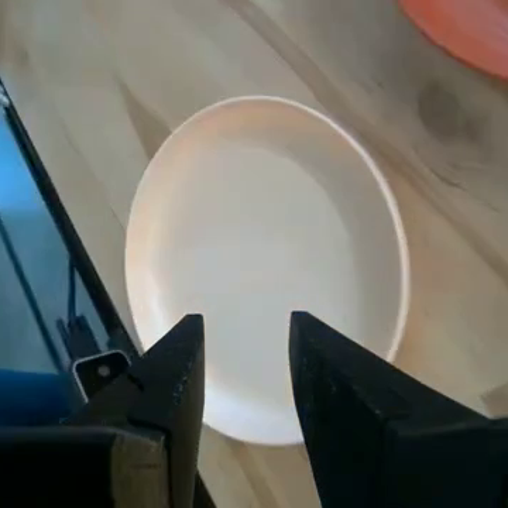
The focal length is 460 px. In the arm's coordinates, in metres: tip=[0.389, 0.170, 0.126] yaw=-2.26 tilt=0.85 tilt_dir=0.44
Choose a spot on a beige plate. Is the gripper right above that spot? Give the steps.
Beige plate: at (265, 239)
Going straight down, the gripper lands at: (440, 292)
Gap right in the picture ≈ -0.091 m
Gap up in the picture ≈ 0.024 m
Picture right, in the arm's axes = (cos(yaw), sin(yaw)) = (cos(-2.26), sin(-2.26)) = (-0.636, -0.772)
Picture up, in the arm's axes = (-sin(yaw), cos(yaw)) = (0.772, -0.636)
Move = gap right × picture right + gap up × picture up = -0.091 × (-0.636, -0.772) + 0.024 × (0.772, -0.636) = (0.076, 0.055) m
Goal = tip + move = (0.389, 0.170) + (0.076, 0.055) = (0.465, 0.225) m
Length of the move = √(0.076² + 0.055²) = 0.094 m
Lined up (within 0.02 m)? 0.094 ≥ 0.02, so no
